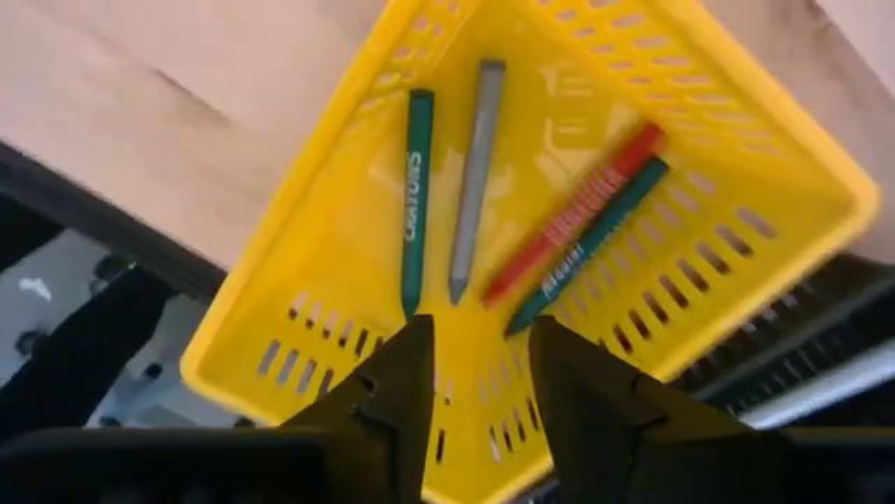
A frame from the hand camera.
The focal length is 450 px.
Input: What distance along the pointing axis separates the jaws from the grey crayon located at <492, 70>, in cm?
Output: Roughly 5.2 centimeters
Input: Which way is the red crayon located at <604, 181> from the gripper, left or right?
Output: Right
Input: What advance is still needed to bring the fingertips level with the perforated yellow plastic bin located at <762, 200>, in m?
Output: Roughly 0.023 meters
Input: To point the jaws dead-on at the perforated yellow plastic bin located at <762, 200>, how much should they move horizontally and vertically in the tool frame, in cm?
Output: Right 7.5 centimeters, up 2.7 centimeters
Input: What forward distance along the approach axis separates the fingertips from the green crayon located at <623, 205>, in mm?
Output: Roughly 57 millimeters
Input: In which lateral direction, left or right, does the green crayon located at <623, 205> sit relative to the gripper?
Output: Right
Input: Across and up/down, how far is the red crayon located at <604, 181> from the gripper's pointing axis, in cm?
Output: Right 4.4 centimeters, up 2.5 centimeters
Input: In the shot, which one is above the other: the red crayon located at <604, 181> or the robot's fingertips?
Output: The red crayon located at <604, 181>
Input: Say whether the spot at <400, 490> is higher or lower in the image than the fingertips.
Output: Lower
